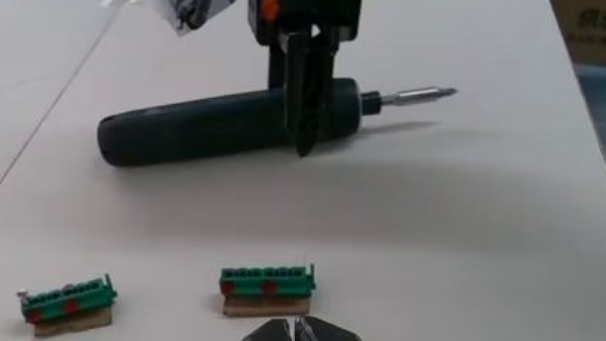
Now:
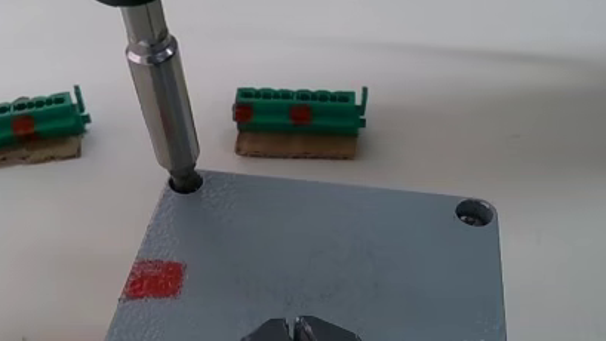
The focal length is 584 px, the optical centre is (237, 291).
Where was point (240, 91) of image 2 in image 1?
[224, 271]
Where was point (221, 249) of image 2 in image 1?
out of view
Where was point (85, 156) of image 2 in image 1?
[115, 323]
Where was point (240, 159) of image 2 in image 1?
[228, 319]
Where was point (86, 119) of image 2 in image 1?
[114, 294]
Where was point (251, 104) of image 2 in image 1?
[232, 281]
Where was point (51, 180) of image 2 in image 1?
out of view
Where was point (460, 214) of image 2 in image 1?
out of view
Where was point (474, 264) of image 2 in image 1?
out of view
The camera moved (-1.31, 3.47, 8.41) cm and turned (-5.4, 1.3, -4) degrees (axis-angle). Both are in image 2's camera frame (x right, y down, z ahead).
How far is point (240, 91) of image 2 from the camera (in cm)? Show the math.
Match in image 1: (224, 271)
Lens distortion: small
Corrected for the turn = (224, 271) rotated by (5.4, -1.3, 4) degrees = (214, 214)
Parallax in y = 214 - 91 = 123 px
Pixels from centre = 214 - 291 = -77 px
Depth = (focal length * move down - pixels from centre * move ahead) / parallax = (584 * 3.47 - (-77) * 8.41) / 123 = (2026.48 - (-647.57)) / 123 = 2674.05 / 123 = 21.7 cm
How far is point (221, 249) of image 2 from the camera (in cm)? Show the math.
Match in image 1: out of view, so can't triangulate
Depth ≈ 11.8 cm
